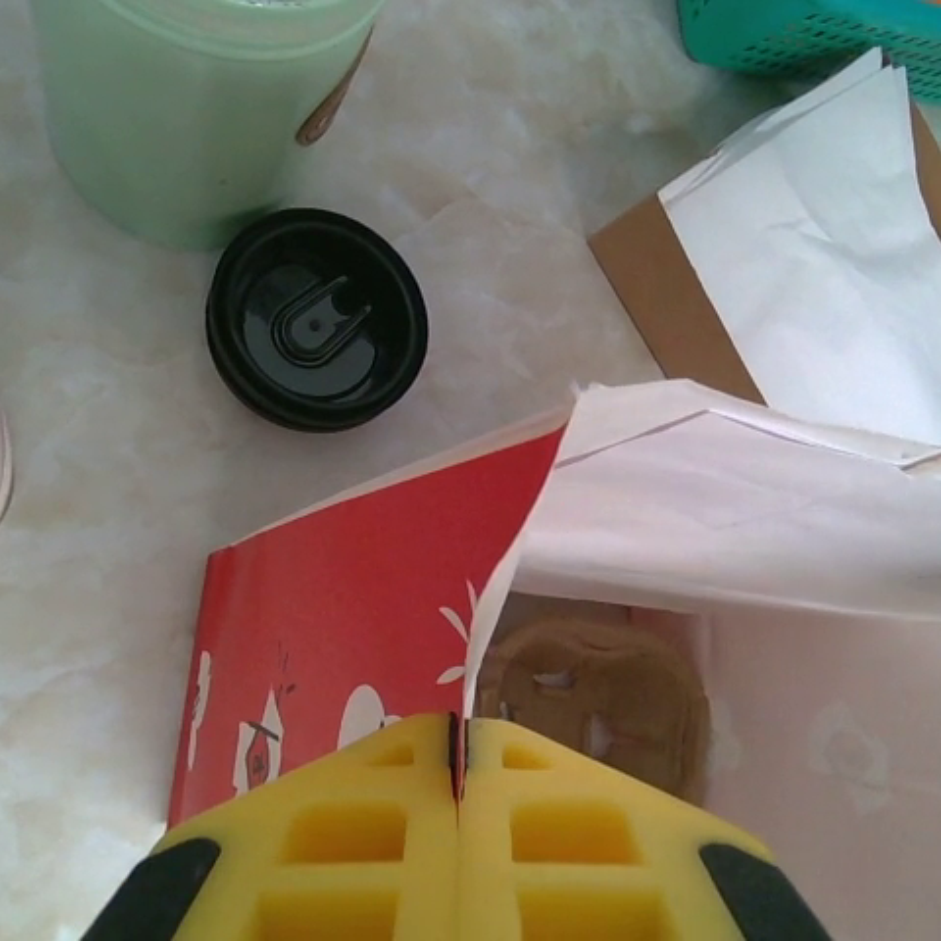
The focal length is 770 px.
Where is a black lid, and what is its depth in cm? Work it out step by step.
Position in the image: (316, 314)
Endpoints: (234, 242), (395, 402)
Span in the image = √((395 - 234)² + (402 - 242)²) = 227 px
Physical span ≈ 8.8 cm
Depth = focal length · physical span / span in the image = 770 · 8.8 / 227 = 29.9 cm
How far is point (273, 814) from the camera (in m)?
0.07
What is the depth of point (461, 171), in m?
0.38
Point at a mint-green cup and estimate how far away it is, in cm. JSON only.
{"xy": [189, 106], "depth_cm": 22.8}
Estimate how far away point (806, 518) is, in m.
0.13
